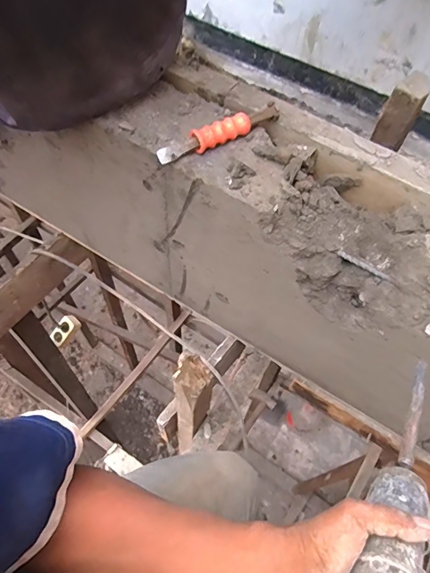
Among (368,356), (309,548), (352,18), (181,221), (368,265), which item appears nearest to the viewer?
(309,548)

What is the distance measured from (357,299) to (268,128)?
0.986ft

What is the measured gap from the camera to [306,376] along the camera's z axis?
0.856 m

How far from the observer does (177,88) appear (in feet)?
2.266

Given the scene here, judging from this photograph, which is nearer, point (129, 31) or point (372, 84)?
point (129, 31)

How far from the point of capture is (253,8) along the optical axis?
4.447 ft

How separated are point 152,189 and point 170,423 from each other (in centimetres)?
47.7

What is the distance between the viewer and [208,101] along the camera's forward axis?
66.5 centimetres

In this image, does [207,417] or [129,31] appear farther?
[207,417]

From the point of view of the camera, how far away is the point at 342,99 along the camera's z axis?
1.446 metres

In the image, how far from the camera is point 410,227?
59.3 cm

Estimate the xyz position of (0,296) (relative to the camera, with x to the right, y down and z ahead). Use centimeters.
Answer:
(-49.0, 2.3, 94.1)

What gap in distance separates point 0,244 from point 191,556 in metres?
2.381

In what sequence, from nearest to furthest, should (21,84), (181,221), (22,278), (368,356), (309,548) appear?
(309,548) → (21,84) → (181,221) → (368,356) → (22,278)

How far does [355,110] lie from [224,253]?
106.7cm

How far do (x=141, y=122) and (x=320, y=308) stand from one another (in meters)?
0.401

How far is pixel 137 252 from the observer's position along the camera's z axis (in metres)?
0.888

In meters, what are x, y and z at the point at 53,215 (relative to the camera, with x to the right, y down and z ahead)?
(-0.389, -0.171, 0.990)

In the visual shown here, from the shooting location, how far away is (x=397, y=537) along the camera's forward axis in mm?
319

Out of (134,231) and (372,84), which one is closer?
(134,231)

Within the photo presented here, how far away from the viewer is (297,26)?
131.7cm

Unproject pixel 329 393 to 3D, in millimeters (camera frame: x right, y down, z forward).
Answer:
(234, 219, 842)

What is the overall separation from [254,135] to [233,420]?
52.9 cm
